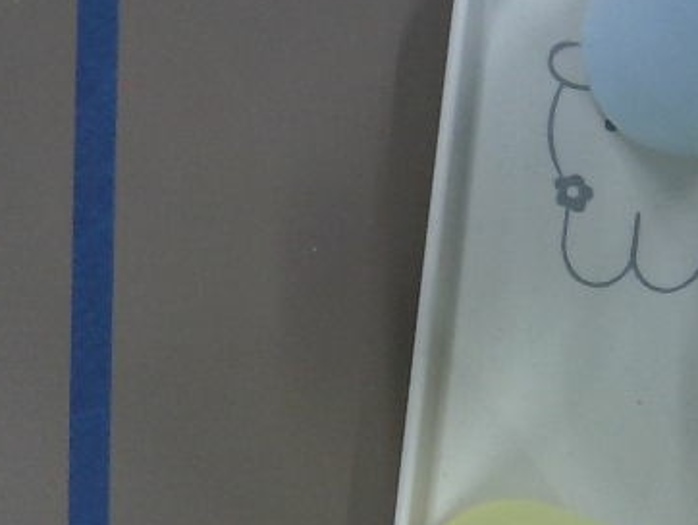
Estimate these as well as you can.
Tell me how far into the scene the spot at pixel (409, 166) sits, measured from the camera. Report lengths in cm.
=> Roughly 23.2 centimeters.
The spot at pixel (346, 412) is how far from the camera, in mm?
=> Roughly 229 millimeters from the viewpoint.
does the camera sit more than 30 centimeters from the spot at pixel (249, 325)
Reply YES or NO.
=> NO
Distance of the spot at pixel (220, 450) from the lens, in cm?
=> Approximately 22.4 centimeters.
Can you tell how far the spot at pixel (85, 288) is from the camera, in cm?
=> Looks like 22.0 centimeters.
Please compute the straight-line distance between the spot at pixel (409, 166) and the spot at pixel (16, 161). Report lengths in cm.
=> It's about 9.7 centimeters.
